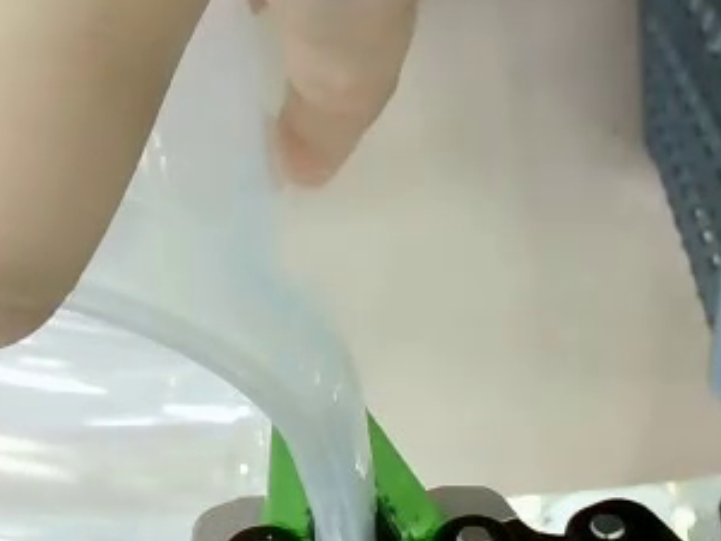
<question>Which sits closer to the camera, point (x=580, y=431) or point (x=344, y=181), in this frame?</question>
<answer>Point (x=344, y=181).</answer>
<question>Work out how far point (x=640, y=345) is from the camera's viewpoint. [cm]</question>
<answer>43.8 centimeters.</answer>
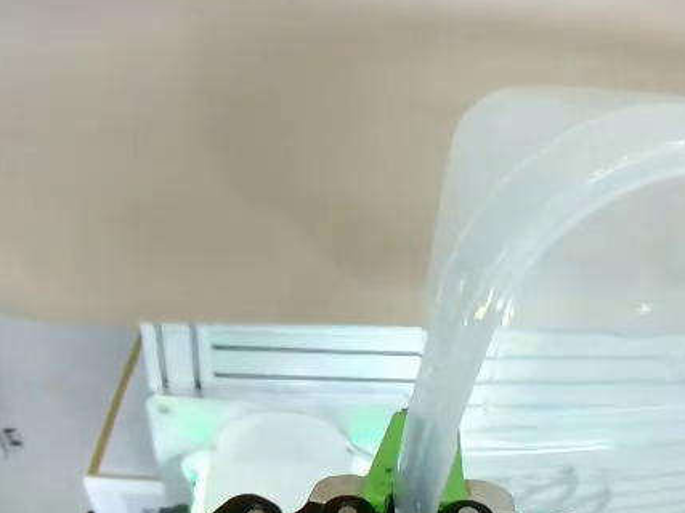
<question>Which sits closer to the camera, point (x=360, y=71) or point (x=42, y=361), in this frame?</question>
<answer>Point (x=360, y=71).</answer>
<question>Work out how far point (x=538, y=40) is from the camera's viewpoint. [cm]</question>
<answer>23.0 centimeters.</answer>
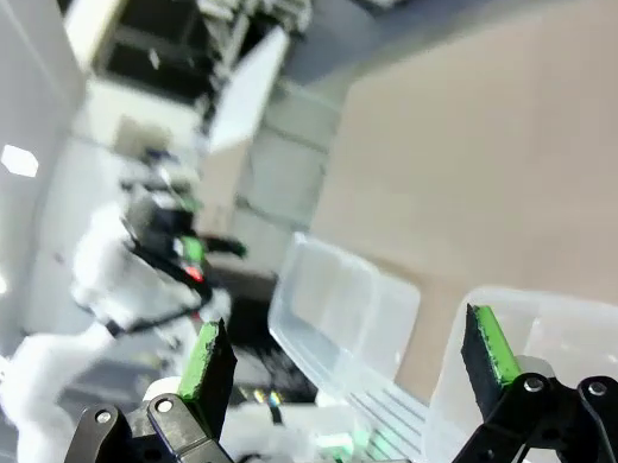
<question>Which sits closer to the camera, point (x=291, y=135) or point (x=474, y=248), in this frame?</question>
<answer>Point (x=474, y=248).</answer>
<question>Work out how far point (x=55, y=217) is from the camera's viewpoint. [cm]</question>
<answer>431.9 centimeters.</answer>
